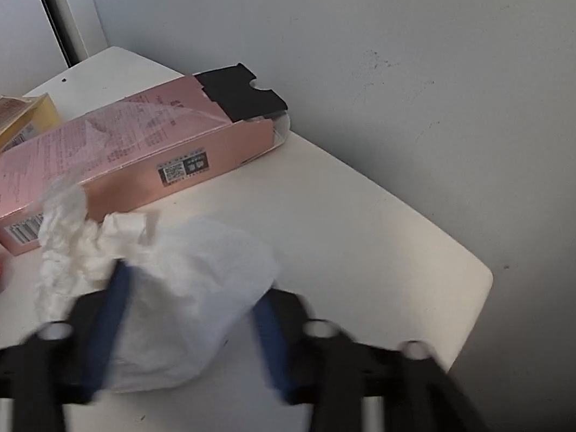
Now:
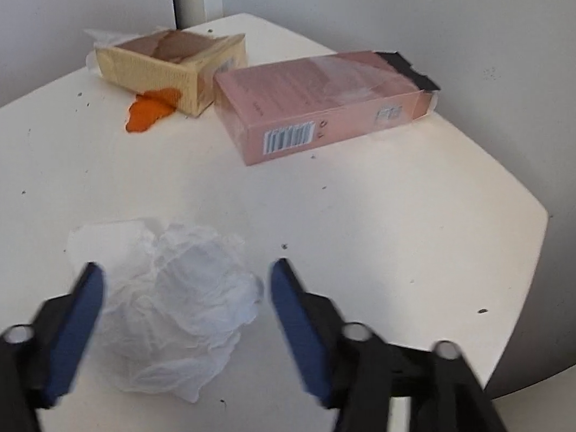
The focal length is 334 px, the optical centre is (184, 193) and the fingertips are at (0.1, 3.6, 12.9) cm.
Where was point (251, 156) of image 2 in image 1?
[12, 248]
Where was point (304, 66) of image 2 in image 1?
[78, 126]
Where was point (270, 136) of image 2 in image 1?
[14, 230]
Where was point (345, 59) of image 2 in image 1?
[136, 101]
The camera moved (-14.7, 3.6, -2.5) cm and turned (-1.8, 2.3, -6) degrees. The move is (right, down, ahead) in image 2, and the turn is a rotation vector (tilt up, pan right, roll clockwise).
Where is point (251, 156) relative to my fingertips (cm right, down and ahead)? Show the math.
In image 1: (12, 248)
Lens distortion: too large to triangulate
Depth by eye ≈ 19.0 cm
Right of the camera = (x − centre x) × depth ÷ focal length = (251 − 184) × 19.0 ÷ 334 = 3.8 cm
Down from the camera = (y − centre y) × depth ÷ focal length = (156 − 193) × 19.0 ÷ 334 = -2.1 cm
Offset = (right, down, depth) − fingertips = (3.8, -2.1, 19.0) − (0.1, 3.6, 12.9) = (3.7, -5.7, 6.1) cm
Between the fingers? no
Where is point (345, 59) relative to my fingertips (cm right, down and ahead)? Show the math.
In image 1: (136, 101)
Lens distortion: too large to triangulate
Depth by eye ≈ 21.0 cm
Right of the camera ≈ 11.8 cm
Down from the camera ≈ -9.9 cm
Offset = (right, down, depth) − fingertips = (11.8, -9.9, 21.0) − (0.1, 3.6, 12.9) = (11.7, -13.5, 8.1) cm
Between the fingers? no
